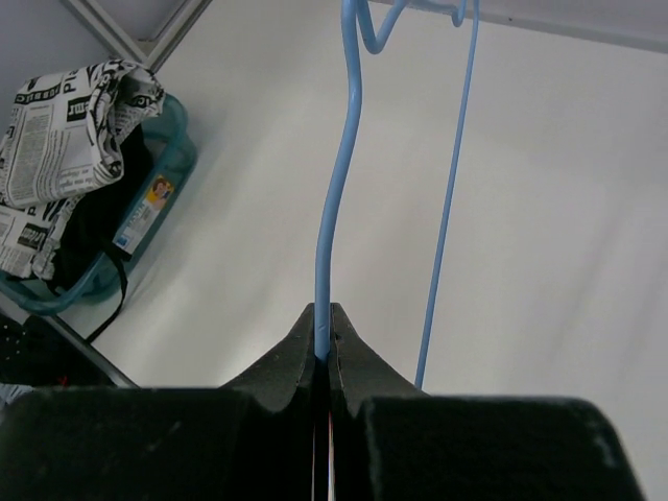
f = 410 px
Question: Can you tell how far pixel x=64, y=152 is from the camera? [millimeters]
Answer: 524

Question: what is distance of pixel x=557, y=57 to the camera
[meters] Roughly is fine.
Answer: 0.55

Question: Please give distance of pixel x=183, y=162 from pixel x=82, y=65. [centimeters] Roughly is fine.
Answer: 30

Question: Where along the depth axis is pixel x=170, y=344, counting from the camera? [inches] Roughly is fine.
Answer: 22

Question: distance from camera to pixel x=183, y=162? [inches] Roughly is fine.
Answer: 25

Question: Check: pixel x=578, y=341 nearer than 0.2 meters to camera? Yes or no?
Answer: No

